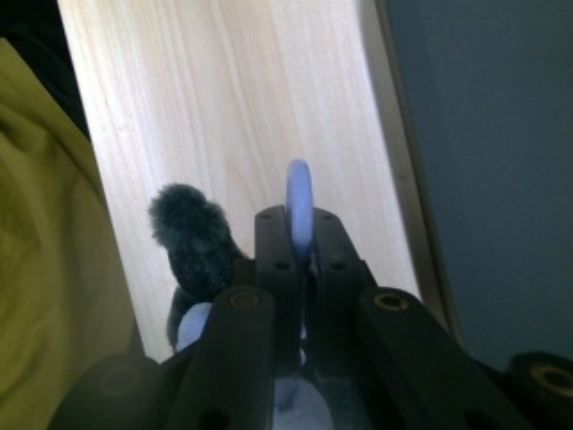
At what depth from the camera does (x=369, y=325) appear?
0.218 feet

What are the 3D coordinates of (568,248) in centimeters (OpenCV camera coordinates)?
(12.0, 1.4, 17.5)

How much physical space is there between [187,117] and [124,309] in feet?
0.514

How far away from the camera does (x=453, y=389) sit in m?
0.052

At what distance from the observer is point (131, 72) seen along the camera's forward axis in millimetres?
193

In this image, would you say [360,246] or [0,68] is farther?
[0,68]

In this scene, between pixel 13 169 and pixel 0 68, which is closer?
pixel 13 169

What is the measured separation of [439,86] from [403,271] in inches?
3.32

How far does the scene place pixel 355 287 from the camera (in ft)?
0.253

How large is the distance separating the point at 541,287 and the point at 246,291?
160mm

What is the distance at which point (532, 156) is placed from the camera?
17.3cm

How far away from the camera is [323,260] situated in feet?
0.272

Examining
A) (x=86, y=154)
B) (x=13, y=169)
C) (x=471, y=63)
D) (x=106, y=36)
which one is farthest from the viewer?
(x=86, y=154)

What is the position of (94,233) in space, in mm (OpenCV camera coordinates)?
(-134, 13, 261)

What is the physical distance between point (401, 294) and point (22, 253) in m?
0.270

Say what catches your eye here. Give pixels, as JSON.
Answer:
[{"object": "pale blue ring", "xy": [298, 203]}]

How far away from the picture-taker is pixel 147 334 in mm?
209

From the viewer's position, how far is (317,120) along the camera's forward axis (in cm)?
18.4
